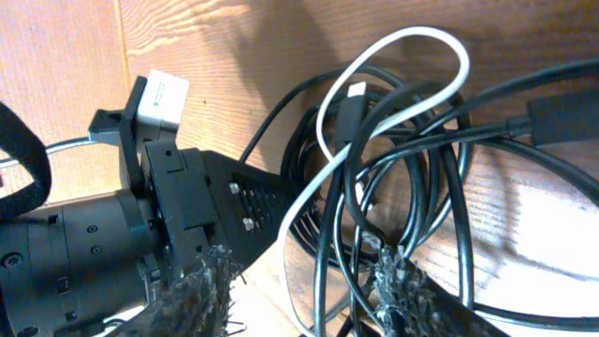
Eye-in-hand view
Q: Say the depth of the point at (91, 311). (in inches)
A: 4.7 inches
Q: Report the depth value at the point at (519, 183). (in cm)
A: 11.4 centimetres
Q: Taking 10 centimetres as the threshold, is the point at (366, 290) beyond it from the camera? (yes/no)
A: Yes
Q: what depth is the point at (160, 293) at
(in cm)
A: 13.2 centimetres
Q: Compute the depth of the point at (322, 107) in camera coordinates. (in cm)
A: 16.5 centimetres
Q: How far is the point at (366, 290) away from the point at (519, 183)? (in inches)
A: 4.0 inches
